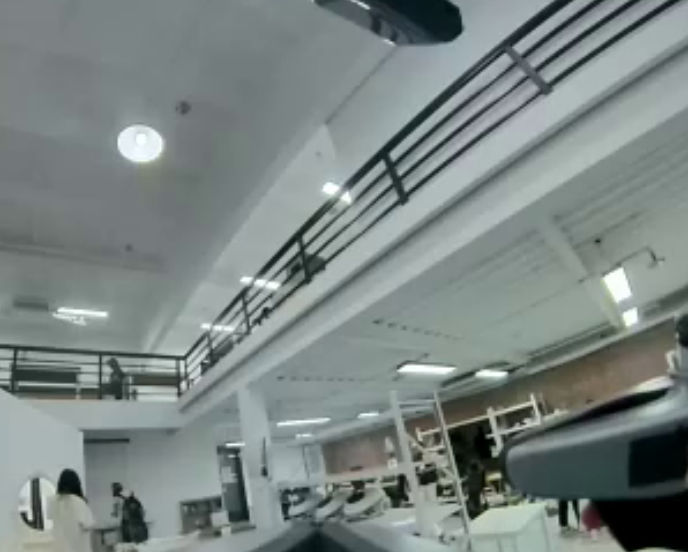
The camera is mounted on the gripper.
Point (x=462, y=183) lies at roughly two hundred thirty-two centimetres from the camera.
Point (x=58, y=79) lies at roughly three hundred fifty-eight centimetres from the camera.
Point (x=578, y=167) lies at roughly one hundred eighty-five centimetres from the camera.
